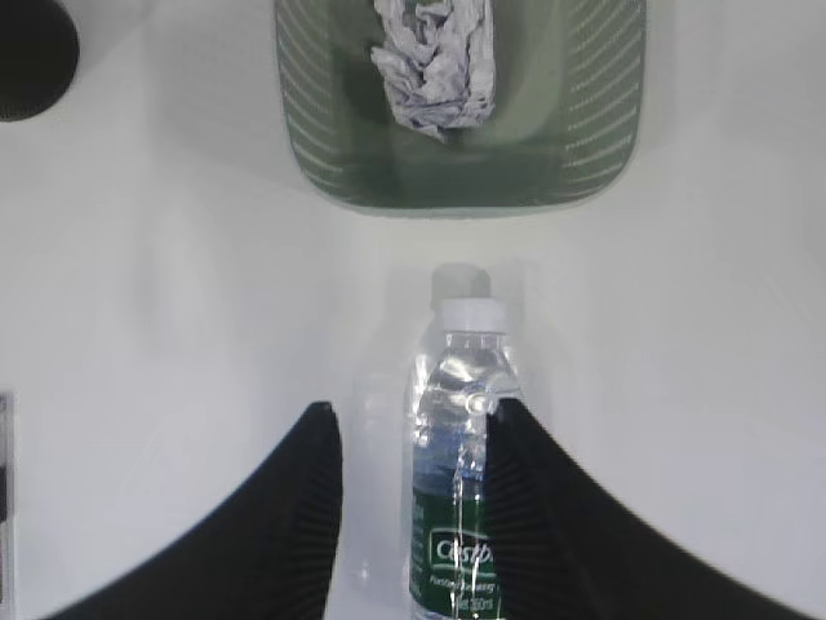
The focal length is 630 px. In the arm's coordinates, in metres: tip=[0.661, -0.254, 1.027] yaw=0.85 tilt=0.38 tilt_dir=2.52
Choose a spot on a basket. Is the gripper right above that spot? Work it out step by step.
Basket: pixel (460, 180)
Going straight down, the gripper lands at: (420, 310)
Offset right in the picture ≈ 0.022 m
Offset up in the picture ≈ 0.071 m
Picture right, in the arm's axes = (cos(yaw), sin(yaw)) = (cos(0.85), sin(0.85)) = (0.660, 0.751)
Picture up, in the arm's axes = (-sin(yaw), cos(yaw)) = (-0.751, 0.660)
Move = offset right × picture right + offset up × picture up = 0.022 × (0.660, 0.751) + 0.071 × (-0.751, 0.660) = (-0.039, 0.063) m
Target = tip + move = (0.661, -0.254) + (-0.039, 0.063) = (0.622, -0.191) m
Length of the move = √((-0.039)² + 0.063²) = 0.074 m
Lined up (within 0.02 m)? 0.074 ≥ 0.02, so no
